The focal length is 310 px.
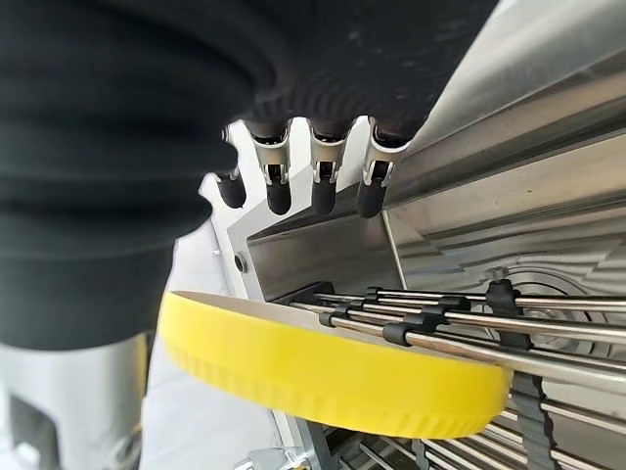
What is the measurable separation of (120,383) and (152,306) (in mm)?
18

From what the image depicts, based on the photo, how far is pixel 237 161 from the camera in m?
0.074

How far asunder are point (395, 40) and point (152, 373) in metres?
0.498

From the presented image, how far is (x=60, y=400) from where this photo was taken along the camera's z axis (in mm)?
61

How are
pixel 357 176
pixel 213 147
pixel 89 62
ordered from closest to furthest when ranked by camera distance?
pixel 89 62, pixel 213 147, pixel 357 176

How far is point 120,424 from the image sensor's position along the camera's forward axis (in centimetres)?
7.2

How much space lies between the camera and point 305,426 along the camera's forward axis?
399 millimetres

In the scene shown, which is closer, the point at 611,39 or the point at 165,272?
the point at 165,272

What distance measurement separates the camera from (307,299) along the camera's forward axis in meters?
0.338

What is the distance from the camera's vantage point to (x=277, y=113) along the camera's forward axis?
83mm

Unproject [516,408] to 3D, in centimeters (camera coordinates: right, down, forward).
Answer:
(13.6, 9.7, 19.3)

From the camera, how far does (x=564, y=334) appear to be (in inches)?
5.69

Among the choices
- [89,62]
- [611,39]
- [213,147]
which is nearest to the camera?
[89,62]

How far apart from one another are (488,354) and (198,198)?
153 mm

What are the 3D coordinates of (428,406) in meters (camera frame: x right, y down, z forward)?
(0.053, 0.062, 0.126)

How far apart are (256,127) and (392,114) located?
47mm

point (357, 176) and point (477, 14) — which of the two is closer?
point (477, 14)

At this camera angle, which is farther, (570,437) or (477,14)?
(570,437)

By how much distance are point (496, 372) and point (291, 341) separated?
92 millimetres

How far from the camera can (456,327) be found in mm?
186

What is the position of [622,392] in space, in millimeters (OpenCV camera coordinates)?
(111, 48, 104)

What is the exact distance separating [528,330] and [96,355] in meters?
0.183

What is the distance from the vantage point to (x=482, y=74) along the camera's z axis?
0.450 feet
